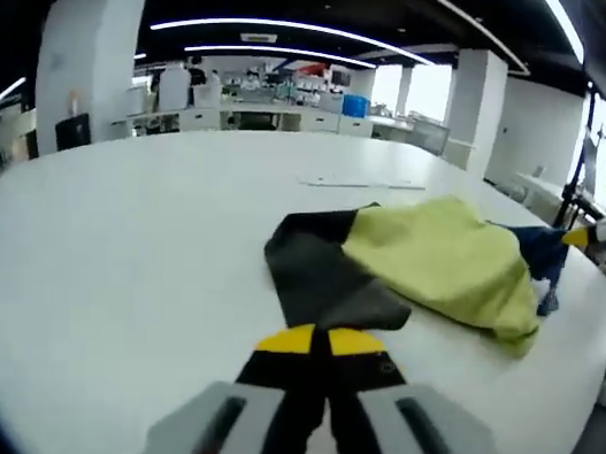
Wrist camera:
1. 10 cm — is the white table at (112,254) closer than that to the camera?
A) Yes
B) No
B)
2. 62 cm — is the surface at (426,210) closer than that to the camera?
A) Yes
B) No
A)
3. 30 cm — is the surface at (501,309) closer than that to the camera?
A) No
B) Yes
B)
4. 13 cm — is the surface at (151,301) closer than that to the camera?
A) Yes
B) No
B)
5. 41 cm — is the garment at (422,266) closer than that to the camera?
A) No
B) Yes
B)
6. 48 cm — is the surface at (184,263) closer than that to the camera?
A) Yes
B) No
A)
